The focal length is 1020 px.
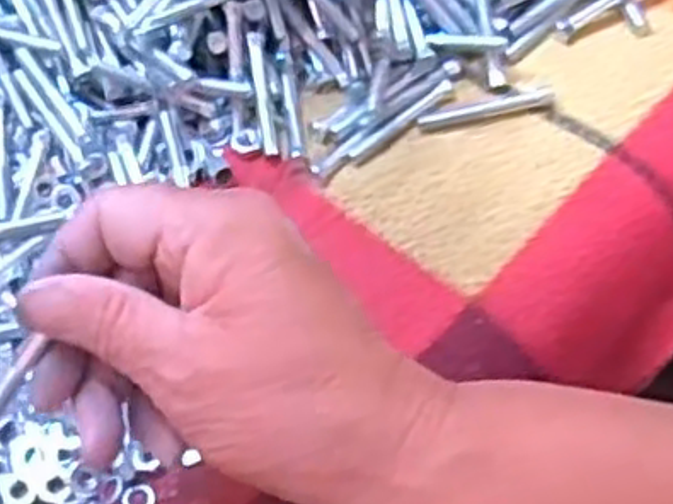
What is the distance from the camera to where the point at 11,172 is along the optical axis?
0.431 metres

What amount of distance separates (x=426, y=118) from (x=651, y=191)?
0.316 feet

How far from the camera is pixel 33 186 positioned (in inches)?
16.96

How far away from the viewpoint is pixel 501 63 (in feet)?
1.518

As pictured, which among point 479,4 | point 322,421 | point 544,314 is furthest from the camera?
point 479,4

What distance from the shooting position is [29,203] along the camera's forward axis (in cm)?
42.6

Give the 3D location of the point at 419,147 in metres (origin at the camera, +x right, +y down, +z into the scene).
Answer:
(0.035, -0.046, 0.446)

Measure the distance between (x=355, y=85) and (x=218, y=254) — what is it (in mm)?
201

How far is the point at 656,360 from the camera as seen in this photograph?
0.444 meters

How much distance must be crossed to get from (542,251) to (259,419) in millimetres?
187

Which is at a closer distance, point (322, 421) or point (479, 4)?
point (322, 421)

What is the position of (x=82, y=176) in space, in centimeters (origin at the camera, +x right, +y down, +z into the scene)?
(-11.1, -3.3, 43.4)

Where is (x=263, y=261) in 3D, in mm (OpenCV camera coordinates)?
(-20, 2, 269)

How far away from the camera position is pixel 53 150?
0.438 metres

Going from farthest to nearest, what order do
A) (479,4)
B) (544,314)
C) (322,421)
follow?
1. (479,4)
2. (544,314)
3. (322,421)

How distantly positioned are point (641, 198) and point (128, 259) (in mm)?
232

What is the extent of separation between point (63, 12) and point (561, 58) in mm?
226

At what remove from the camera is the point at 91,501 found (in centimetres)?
37.2

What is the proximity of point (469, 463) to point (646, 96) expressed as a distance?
0.243 metres

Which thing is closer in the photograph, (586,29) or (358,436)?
(358,436)

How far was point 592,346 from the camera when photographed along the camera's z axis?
0.423 m

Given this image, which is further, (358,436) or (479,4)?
(479,4)

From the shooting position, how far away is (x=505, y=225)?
0.423 metres
